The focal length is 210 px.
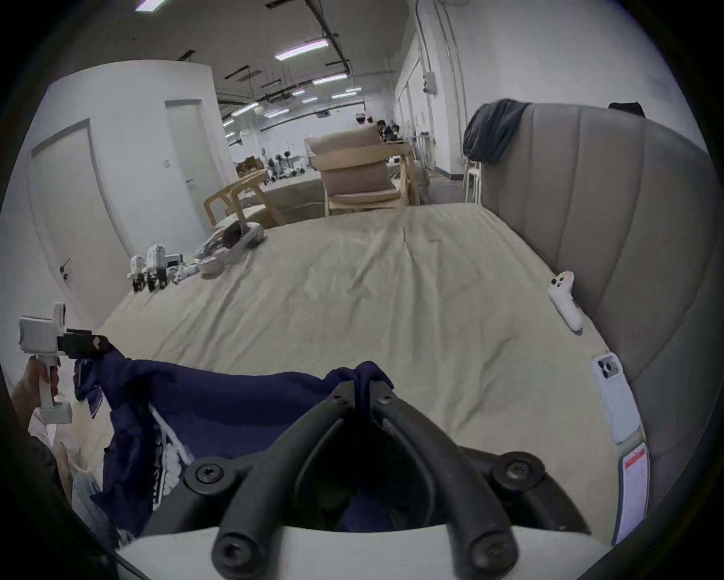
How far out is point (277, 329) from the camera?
1.254 feet

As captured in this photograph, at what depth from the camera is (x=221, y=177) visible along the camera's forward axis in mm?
2702

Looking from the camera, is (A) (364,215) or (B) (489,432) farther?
(A) (364,215)

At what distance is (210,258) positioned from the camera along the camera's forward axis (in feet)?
1.968

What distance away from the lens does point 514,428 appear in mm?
182

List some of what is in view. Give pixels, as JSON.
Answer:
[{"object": "small white controller", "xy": [566, 304]}, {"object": "pale phone", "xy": [613, 396]}]

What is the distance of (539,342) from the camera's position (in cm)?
25.9

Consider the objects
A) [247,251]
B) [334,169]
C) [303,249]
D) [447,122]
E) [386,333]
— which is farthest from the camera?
[447,122]

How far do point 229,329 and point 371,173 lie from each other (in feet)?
3.279

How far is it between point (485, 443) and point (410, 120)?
678.2 centimetres

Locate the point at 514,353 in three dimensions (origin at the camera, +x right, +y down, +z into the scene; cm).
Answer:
(22.7, 9.3, 25.9)

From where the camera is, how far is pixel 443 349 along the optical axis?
29.5 cm

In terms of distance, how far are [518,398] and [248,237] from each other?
863 millimetres

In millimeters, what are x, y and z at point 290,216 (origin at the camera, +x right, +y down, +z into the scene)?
(-691, -714, 1927)

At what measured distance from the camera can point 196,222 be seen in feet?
7.403

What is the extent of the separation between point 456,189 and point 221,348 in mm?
3045

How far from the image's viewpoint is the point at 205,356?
1.143 feet

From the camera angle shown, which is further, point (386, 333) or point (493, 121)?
point (493, 121)
